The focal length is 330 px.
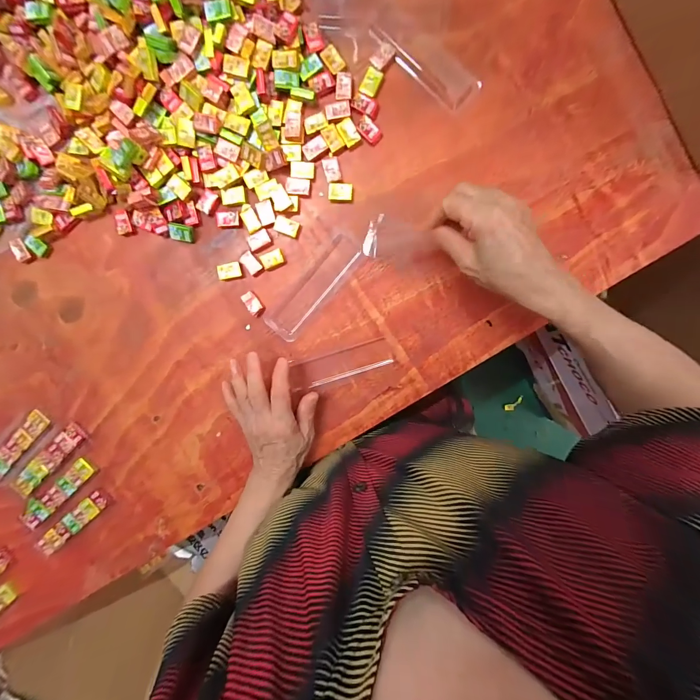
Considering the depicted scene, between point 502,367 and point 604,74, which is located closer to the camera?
point 604,74

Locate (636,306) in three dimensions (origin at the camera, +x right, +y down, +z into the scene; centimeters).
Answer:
(80.7, -12.4, 92.5)

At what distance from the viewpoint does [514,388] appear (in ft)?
3.394

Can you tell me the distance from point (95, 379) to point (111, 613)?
66.2 cm

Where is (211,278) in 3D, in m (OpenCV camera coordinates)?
(-0.162, -0.084, 0.386)

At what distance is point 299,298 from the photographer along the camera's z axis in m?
0.380

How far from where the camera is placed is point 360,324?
37.9 cm

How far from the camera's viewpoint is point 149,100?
344 millimetres

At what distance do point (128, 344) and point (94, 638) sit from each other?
29.34 inches

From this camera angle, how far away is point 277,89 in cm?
34.4

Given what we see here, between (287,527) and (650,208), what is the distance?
480mm

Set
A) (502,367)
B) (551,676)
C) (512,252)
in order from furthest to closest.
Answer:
1. (502,367)
2. (512,252)
3. (551,676)

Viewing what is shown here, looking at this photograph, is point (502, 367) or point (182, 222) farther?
point (502, 367)

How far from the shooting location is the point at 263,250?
0.371 m

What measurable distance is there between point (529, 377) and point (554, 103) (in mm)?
819

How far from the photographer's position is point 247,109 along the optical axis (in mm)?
338

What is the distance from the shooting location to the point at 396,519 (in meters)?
0.249

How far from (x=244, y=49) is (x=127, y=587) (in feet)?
3.335

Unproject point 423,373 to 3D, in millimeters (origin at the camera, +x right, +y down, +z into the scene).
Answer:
(85, 27, 382)

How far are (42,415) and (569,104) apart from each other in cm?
69.9

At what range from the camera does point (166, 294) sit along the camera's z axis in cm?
38.9

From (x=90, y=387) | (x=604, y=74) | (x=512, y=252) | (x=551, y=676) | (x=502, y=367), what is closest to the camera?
(x=551, y=676)

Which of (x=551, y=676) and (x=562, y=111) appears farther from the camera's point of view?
(x=562, y=111)
